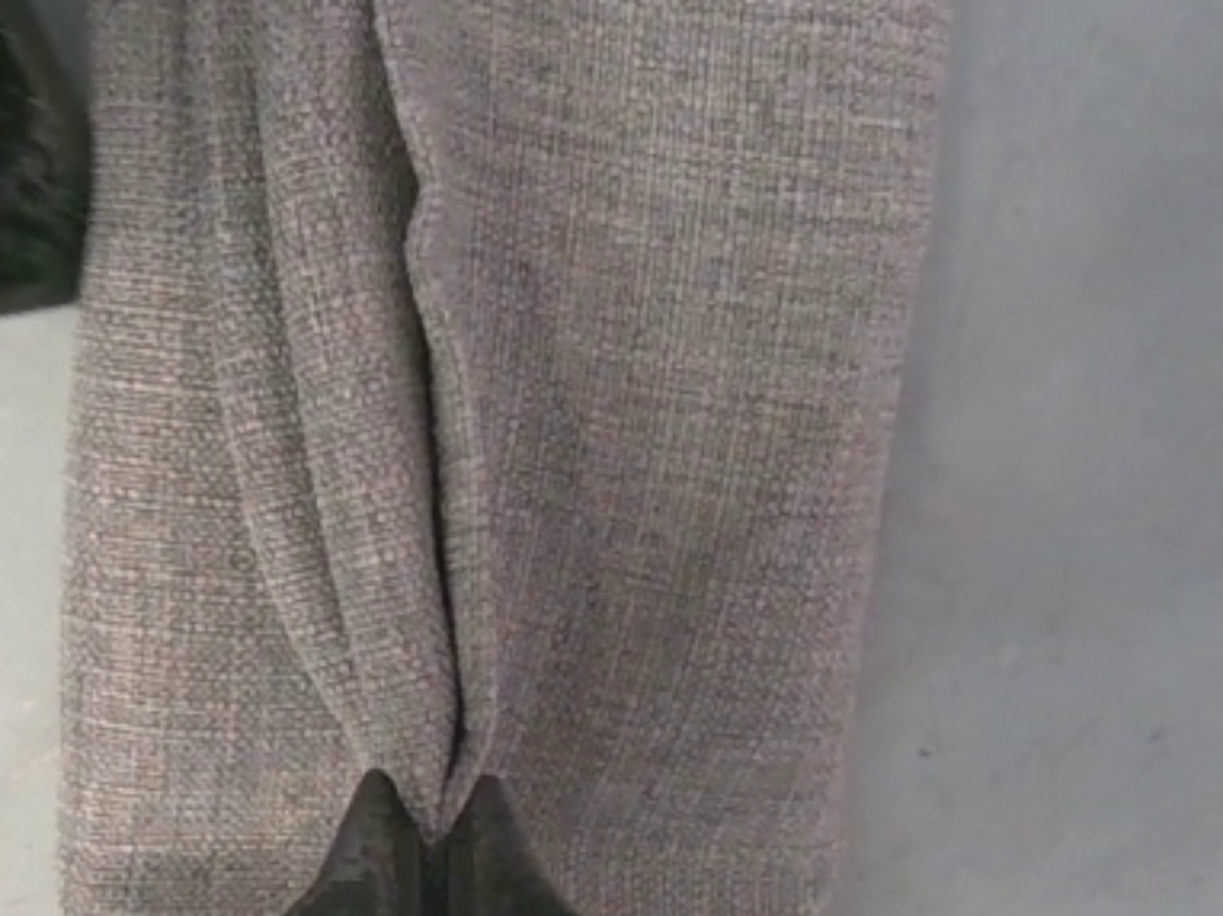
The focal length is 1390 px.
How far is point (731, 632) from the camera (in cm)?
14.9
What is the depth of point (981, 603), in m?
0.165
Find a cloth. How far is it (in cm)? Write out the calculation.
Pixel: (513, 113)
Edges: (70, 471), (883, 474)
Size in the image = √((883 - 70)² + (474 - 471)²) = 813 px
Real size ≈ 8.6 cm
Distance from the camera = focal length × real size / size in the image = 1390 × 8.6 / 813 = 14.7 cm
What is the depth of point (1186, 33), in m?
0.149
